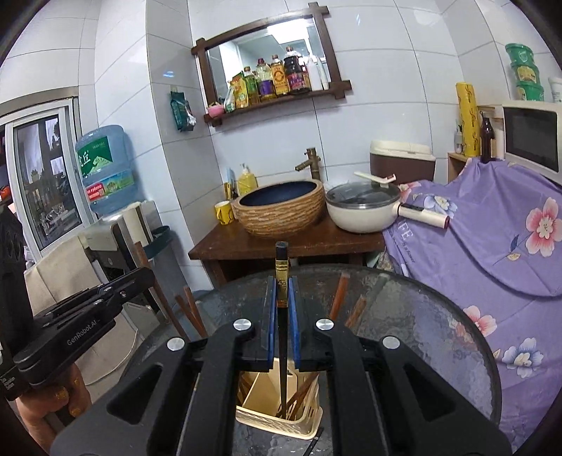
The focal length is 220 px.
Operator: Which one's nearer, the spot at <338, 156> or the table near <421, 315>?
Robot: the table near <421, 315>
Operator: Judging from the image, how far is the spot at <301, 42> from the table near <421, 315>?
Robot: 48.4 inches
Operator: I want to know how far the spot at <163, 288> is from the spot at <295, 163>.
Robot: 36.5 inches
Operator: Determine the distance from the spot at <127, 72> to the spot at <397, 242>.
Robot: 54.6 inches
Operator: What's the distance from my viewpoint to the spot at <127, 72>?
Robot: 25.2 inches
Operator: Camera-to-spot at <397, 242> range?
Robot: 25.6 inches
